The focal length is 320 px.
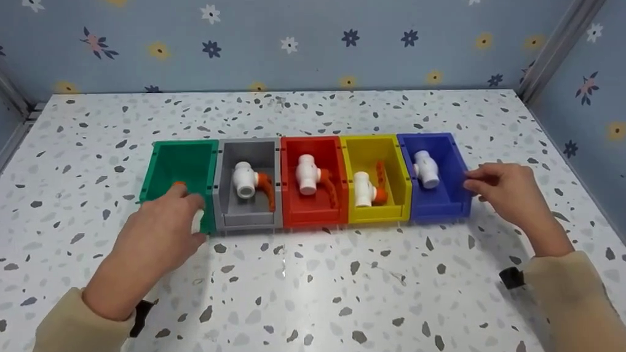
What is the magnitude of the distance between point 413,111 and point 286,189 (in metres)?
0.404

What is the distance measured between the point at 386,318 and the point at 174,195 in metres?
0.335

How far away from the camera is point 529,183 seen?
0.456 meters

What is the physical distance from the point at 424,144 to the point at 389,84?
0.233 metres

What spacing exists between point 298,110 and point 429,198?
346 mm

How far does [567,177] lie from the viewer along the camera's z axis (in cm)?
64.0

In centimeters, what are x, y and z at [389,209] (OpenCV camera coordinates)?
(12.9, 5.7, 53.8)

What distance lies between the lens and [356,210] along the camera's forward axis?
0.533 meters

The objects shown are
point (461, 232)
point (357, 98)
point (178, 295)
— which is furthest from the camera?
point (357, 98)

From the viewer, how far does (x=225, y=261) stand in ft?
1.679

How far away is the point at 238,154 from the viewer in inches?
23.66

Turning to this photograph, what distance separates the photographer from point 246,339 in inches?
17.40

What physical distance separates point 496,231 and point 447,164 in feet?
0.480

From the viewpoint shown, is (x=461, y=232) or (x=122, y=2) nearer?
(x=461, y=232)

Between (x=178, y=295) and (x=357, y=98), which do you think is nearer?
(x=178, y=295)

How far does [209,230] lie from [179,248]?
17.3 cm

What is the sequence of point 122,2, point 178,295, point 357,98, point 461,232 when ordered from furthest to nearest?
point 357,98 → point 122,2 → point 461,232 → point 178,295

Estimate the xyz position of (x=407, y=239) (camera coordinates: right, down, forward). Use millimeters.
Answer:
(161, 107, 542)

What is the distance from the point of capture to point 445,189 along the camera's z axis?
60.2 centimetres

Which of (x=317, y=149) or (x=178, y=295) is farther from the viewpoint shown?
(x=317, y=149)

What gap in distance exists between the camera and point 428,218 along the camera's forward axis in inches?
22.54

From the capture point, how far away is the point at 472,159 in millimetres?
664

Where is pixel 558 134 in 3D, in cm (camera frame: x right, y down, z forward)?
(59.0, -9.9, 76.2)
